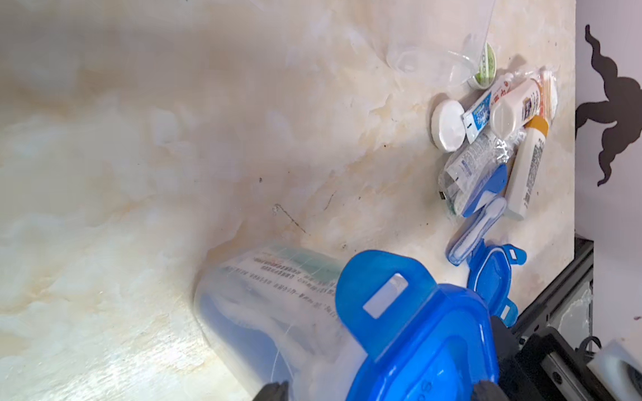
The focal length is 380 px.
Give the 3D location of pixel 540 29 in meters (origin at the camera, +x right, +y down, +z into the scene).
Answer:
(0.284, -0.207, 0.445)

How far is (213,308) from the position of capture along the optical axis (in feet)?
0.664

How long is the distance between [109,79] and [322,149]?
126 mm

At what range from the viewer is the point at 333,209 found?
27.7cm

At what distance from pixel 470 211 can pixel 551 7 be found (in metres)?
0.308

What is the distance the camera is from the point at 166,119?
20.6 centimetres

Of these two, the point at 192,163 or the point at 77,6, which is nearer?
the point at 77,6

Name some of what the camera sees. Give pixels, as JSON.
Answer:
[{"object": "clear canister", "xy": [269, 302]}]

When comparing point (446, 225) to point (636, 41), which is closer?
point (446, 225)

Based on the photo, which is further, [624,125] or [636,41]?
[624,125]

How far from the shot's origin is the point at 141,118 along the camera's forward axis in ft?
0.656

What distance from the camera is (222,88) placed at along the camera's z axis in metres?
0.220

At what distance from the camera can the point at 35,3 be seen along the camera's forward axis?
0.174 metres

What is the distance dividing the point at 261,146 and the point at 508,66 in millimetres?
326

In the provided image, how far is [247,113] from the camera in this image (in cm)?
23.1

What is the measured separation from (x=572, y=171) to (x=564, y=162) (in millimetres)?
39

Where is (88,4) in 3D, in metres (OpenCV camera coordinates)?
(-0.102, -0.082, 0.183)

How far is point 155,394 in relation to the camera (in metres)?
0.220
